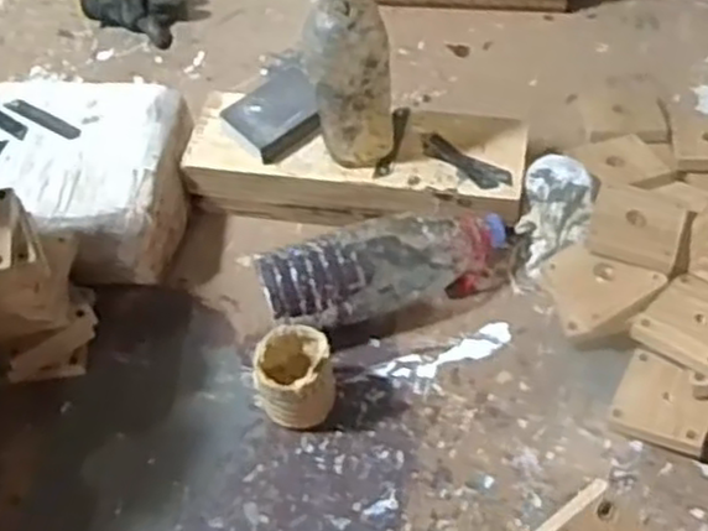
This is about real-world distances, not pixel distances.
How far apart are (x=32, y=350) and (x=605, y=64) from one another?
0.701m

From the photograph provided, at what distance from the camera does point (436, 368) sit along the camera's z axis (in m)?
0.809

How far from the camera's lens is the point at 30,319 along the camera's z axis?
29.09 inches

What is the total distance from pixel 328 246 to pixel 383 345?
11.1cm

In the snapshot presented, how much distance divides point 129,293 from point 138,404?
12.9 centimetres

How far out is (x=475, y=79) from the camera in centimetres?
103.1

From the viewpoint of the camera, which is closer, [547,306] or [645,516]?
[645,516]

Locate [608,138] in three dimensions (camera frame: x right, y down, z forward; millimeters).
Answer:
(269, -135, 926)

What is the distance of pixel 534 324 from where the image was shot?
32.98 inches

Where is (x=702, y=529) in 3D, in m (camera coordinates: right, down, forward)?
(0.280, 0.212, 0.699)

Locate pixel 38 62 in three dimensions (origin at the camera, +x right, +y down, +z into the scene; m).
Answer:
(-0.385, -0.248, 1.097)

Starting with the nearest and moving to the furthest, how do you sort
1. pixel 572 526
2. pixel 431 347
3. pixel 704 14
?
1. pixel 572 526
2. pixel 431 347
3. pixel 704 14

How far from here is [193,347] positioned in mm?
840

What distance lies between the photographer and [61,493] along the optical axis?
752 millimetres

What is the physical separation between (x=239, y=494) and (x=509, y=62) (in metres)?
0.599

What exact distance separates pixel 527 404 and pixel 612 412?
2.90 inches

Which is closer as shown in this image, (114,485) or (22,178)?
(114,485)

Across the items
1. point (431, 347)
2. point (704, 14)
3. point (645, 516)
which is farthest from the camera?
point (704, 14)

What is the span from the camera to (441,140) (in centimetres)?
88.4

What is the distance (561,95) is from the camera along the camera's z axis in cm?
100.5

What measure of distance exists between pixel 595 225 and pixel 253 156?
339mm

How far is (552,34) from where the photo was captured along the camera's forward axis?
3.516 feet
